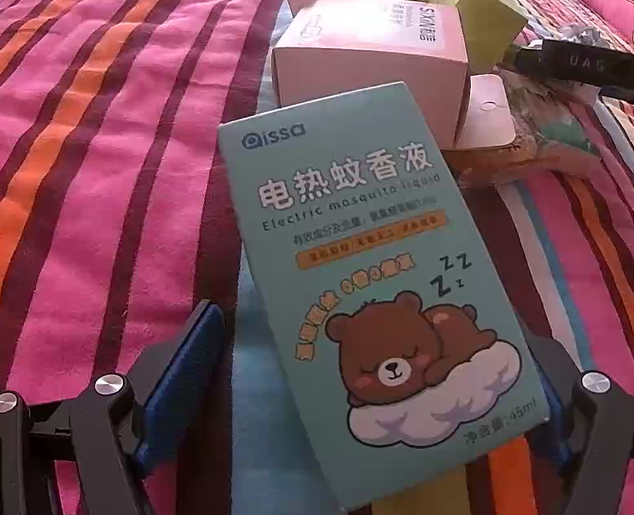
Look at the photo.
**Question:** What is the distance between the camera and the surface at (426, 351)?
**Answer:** 7.6 centimetres

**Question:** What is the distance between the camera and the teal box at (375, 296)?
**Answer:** 7.9 centimetres

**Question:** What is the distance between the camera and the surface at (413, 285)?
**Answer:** 8.0 centimetres

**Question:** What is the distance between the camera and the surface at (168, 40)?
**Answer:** 18.5 centimetres

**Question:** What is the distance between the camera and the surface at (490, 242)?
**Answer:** 15.4 centimetres

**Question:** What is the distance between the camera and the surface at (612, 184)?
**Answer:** 21.2 centimetres

